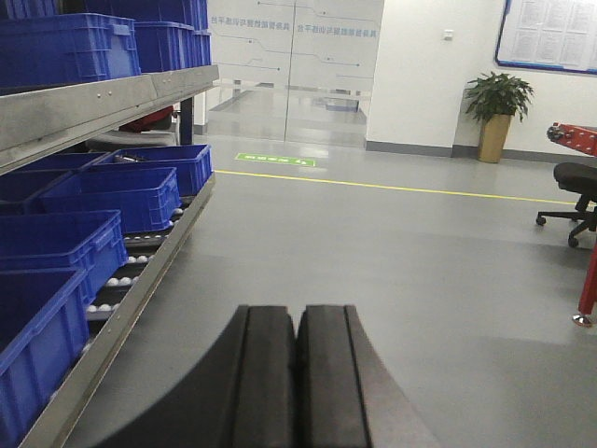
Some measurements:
Q1. Estimate, in the real 3D scene, the distance from the metal rack at 141,93 to the point at 402,334.
A1. approx. 1.28 metres

Q2. Roughly how far is the point at 457,190 from the point at 481,410 in the actual scene?
A2. approx. 2.63 metres

Q3. Judge whether the metal rack at 141,93 lies more than 2 metres away from the camera. Return a boolean.
A3. false

Q4. Could you estimate how far the point at 204,14 is from the camera?
A4. approx. 2.06 metres

Q5. What's the distance to the point at 457,190 from the camera position?
A5. approx. 3.82 metres

